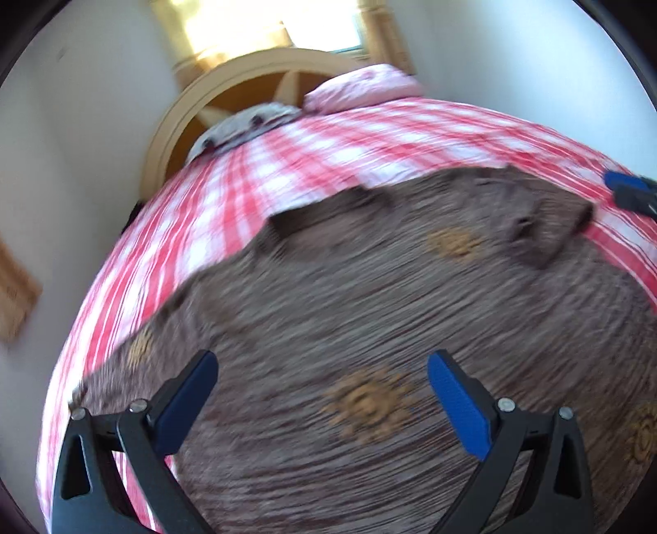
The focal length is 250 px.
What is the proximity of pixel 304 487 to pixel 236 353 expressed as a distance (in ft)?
0.412

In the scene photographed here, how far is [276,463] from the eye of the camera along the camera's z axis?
0.127 meters

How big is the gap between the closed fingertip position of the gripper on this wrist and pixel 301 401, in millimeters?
56

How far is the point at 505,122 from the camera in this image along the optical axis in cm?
45.7

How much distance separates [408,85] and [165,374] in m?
1.456

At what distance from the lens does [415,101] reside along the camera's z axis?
842 millimetres

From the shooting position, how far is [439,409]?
123 millimetres

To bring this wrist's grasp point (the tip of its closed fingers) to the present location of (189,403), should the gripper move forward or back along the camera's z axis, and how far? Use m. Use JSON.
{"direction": "back", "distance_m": 0.052}

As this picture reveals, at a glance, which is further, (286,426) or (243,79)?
(243,79)

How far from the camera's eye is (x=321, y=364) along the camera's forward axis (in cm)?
17.4

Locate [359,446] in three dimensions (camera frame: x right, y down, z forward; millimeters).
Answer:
(23, 99, 124)

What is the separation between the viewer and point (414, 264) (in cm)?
21.1

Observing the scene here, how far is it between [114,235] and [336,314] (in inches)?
84.62

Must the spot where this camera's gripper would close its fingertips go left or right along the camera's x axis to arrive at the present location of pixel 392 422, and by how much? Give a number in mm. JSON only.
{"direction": "right", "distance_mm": 43}

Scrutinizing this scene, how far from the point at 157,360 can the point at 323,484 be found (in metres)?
0.221

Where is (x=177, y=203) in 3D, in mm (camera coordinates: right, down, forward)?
(-479, -255, 713)

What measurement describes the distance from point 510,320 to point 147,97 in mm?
1987

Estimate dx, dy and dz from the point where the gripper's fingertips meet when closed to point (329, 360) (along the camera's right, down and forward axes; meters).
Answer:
(0.006, 0.023, 0.044)

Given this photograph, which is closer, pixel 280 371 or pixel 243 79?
pixel 280 371

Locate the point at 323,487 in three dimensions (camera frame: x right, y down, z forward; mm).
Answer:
(1, 122, 110)

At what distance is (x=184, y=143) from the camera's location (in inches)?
50.12

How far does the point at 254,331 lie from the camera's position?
0.216 meters

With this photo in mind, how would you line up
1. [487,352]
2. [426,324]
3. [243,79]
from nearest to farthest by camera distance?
[487,352]
[426,324]
[243,79]

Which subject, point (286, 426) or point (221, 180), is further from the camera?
point (221, 180)

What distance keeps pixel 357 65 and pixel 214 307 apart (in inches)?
68.63

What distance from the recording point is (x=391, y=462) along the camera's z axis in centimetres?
11.1

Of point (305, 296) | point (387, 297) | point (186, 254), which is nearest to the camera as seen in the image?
point (387, 297)
